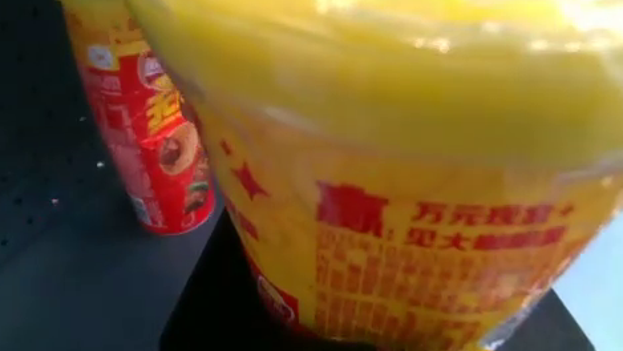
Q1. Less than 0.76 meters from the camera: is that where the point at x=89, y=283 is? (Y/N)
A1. Y

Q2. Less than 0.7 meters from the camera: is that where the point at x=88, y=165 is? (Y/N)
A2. Y

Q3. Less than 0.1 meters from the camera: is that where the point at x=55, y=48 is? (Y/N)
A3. N

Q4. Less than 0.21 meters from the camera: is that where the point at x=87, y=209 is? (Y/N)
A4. N

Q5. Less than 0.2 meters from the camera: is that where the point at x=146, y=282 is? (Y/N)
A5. N

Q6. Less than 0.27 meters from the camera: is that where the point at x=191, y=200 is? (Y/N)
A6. N

